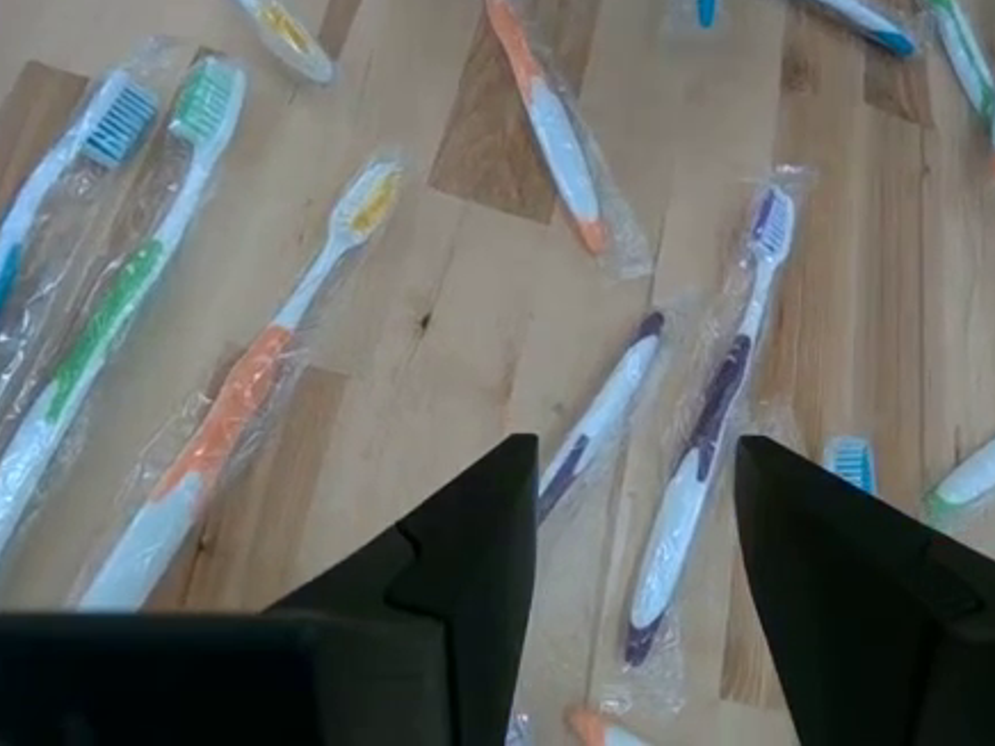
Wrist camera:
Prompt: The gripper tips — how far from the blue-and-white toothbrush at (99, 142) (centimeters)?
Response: That's about 20.9 centimeters.

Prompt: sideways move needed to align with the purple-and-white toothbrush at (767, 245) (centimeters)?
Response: 6.7 centimeters to the right, roughly.

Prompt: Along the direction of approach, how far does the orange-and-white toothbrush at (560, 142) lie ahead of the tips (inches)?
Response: 7.4 inches ahead.

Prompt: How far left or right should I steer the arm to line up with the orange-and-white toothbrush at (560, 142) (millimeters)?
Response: Best guess: 14 millimeters to the left.

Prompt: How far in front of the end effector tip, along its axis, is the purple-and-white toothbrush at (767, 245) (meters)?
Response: It's 0.186 meters.

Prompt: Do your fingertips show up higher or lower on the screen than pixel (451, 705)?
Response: The fingertips are higher in the frame.

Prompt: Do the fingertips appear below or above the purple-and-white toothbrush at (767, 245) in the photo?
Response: In the photo, the fingertips are below the purple-and-white toothbrush at (767, 245).

